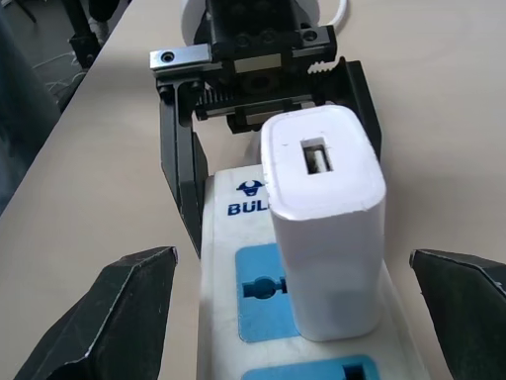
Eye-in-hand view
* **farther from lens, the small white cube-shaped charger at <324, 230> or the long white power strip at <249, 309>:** long white power strip
